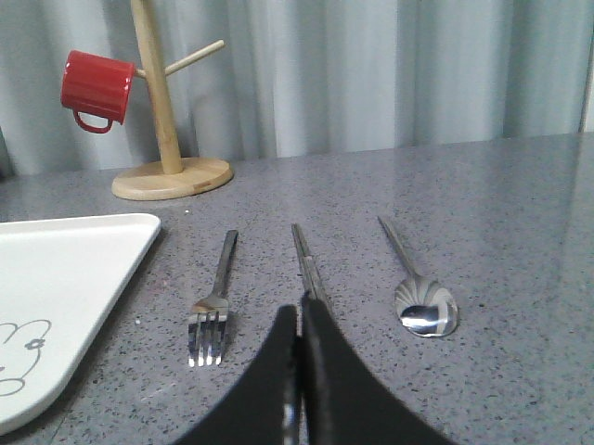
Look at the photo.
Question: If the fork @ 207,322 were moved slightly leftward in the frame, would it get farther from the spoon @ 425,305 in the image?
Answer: Yes

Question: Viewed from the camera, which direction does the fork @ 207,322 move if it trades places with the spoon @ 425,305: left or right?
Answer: Right

